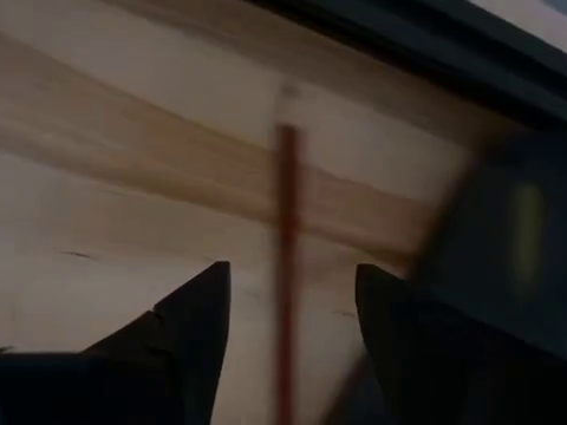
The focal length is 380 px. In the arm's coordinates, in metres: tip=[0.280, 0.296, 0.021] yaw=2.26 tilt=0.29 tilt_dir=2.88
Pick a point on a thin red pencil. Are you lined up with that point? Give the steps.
Thin red pencil: at (289, 260)
Going straight down, the gripper lands at: (269, 253)
Offset right in the image ≈ 0.008 m
Offset up in the image ≈ -0.004 m
Image right, in the arm's axes = (cos(yaw), sin(yaw)) = (cos(2.26), sin(2.26)) = (-0.636, 0.772)
Image up, in the arm's axes = (-sin(yaw), cos(yaw)) = (-0.772, -0.636)
Move = offset right × image right + offset up × image up = 0.008 × (-0.636, 0.772) + (-0.004) × (-0.772, -0.636) = (-0.002, 0.009) m
Target = tip + move = (0.280, 0.296) + (-0.002, 0.009) = (0.278, 0.305) m
Distance to move = √((-0.002)² + 0.009²) = 0.009 m
Lined up (within 0.02 m)? 0.009 < 0.02, so yes
